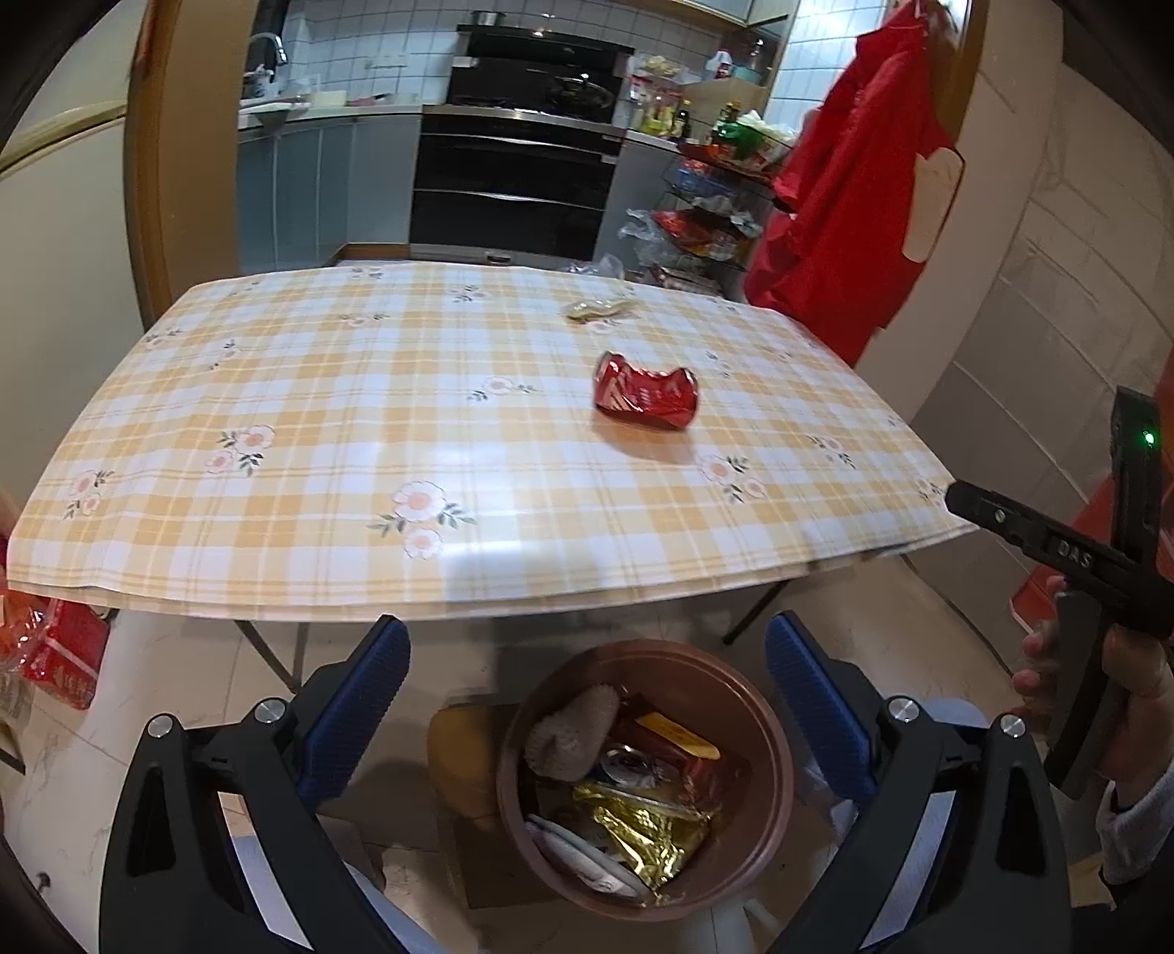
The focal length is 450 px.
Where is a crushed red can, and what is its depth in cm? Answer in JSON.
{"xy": [646, 397], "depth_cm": 40.5}
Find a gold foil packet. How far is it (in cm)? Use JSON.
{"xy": [646, 830], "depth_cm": 32.7}
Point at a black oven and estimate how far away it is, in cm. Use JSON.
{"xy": [514, 177], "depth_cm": 167.6}
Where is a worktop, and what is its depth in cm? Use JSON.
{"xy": [331, 412], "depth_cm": 35.5}
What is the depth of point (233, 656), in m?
0.582
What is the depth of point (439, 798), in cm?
53.1
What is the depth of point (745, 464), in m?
0.431
